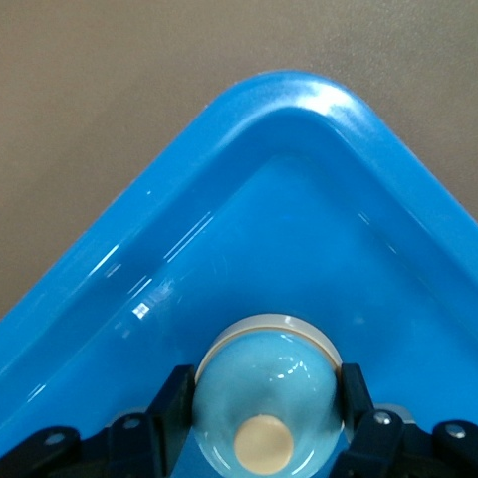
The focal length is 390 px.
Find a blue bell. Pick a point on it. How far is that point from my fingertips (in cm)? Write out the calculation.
Where the fingertips would meet: pixel (266, 380), depth ~ 16.4 cm
Blue bell: pixel (266, 400), depth ~ 13.2 cm
Forward = object depth - fingertip depth = 13.2 - 16.4 = -3.2 cm
Right of the fingertips ~ 0.2 cm
Down from the fingertips ~ -0.5 cm
Total distance = sqrt(forward**2 + right**2 + down**2) = sqrt((-3.2)**2 + 0.2**2 + (-0.5)**2) = 3.2 cm
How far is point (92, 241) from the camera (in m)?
0.128
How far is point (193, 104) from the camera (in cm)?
16.0
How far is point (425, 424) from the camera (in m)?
0.167
